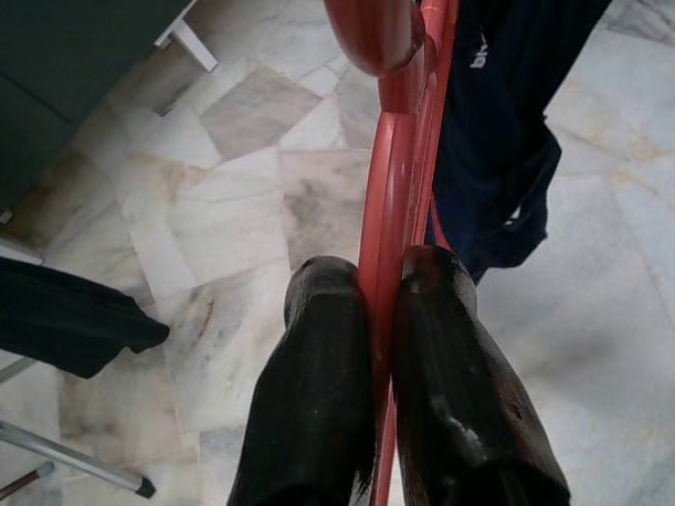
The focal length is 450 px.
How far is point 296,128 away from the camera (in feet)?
3.500

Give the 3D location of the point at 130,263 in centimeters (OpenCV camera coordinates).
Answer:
(-50.8, 2.5, 109.8)

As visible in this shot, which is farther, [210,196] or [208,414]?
[210,196]

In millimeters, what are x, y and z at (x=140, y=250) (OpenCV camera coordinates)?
(-486, -8, 1102)

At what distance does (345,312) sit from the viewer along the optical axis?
0.073m

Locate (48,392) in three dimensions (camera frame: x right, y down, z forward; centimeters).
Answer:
(-67.2, 32.4, 103.9)

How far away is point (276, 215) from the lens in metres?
1.000

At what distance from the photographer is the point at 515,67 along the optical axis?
0.252 metres

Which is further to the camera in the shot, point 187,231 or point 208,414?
point 187,231

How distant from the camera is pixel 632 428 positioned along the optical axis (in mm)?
649

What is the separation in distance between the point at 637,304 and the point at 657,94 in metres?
0.413

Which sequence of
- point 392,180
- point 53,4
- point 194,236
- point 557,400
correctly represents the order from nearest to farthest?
point 392,180
point 557,400
point 53,4
point 194,236

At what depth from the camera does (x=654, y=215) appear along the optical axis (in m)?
0.747

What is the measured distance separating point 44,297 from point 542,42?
0.820m

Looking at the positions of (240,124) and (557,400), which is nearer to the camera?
(557,400)

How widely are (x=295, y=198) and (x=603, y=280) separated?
624 mm

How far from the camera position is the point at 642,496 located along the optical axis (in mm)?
618

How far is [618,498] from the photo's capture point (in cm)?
62.5

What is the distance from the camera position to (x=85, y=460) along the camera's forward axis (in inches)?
31.93

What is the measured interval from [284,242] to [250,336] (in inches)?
8.31

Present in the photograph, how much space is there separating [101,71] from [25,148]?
22.7 centimetres

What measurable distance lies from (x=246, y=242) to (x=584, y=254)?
2.217ft

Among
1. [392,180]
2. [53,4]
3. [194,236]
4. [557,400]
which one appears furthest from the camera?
[194,236]
